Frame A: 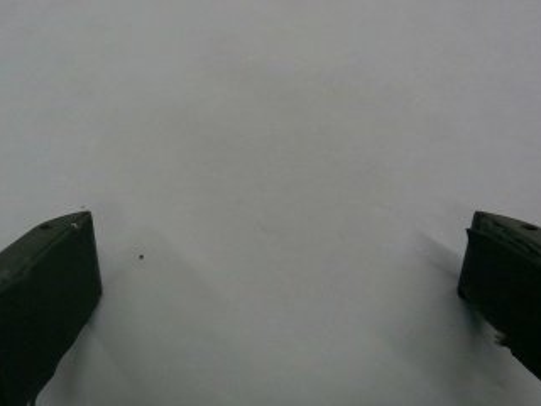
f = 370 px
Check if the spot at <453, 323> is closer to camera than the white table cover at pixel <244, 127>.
yes
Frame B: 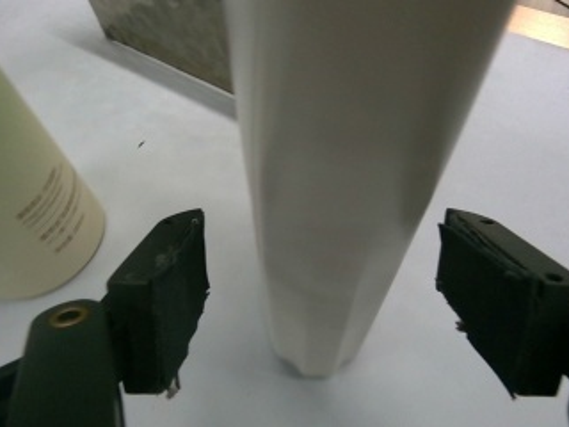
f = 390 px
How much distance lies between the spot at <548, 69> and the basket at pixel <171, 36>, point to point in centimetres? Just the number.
29.5
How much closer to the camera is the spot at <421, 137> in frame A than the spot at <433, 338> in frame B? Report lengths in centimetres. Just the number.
7.4
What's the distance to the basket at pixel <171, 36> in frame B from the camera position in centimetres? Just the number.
28.4
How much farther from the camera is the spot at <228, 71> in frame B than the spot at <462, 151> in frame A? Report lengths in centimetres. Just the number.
15.8
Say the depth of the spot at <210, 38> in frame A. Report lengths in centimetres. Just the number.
13.4
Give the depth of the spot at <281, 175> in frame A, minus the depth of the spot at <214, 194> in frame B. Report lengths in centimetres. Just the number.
-13.5
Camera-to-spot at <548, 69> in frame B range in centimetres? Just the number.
30.4
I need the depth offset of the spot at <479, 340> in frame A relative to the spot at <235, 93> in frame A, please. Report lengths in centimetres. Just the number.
-3.0
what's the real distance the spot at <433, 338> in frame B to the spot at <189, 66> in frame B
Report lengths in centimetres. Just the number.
25.5
